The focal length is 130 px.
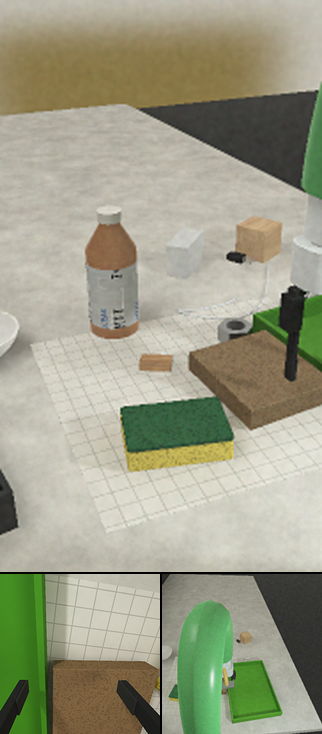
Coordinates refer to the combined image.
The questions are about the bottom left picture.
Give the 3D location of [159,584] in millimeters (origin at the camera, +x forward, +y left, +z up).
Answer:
(134, -77, 69)

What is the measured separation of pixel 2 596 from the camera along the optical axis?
10.9cm

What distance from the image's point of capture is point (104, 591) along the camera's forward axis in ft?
0.42

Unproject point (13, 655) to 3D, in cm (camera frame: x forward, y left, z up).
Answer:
(12.8, 7.3, -0.2)

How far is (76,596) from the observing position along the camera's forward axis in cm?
12.4

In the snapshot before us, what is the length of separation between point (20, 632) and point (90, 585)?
82mm

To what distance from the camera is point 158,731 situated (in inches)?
2.66

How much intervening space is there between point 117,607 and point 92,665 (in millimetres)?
64

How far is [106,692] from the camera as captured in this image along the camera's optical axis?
0.14 metres

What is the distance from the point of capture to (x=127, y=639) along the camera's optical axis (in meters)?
0.15

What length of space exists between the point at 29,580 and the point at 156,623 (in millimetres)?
138

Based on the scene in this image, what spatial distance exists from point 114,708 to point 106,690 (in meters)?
0.03

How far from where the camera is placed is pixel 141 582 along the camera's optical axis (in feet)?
0.43

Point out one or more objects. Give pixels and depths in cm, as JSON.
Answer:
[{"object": "box", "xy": [97, 696], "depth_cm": 13.5}]

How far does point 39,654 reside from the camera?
0.11m
